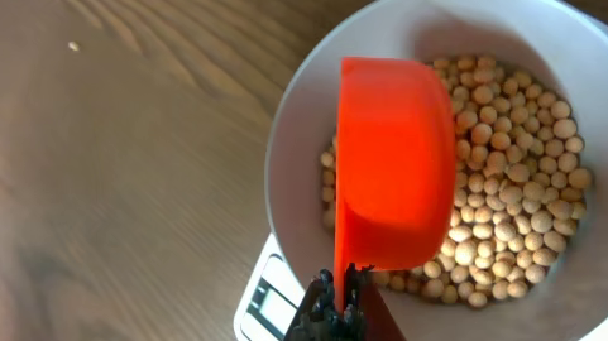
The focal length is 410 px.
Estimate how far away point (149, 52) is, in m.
0.32
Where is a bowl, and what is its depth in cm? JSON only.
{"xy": [453, 17], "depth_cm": 14.0}
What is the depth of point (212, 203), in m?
0.27
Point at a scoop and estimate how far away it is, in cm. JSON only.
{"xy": [397, 126], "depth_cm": 9.5}
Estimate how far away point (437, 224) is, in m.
0.10
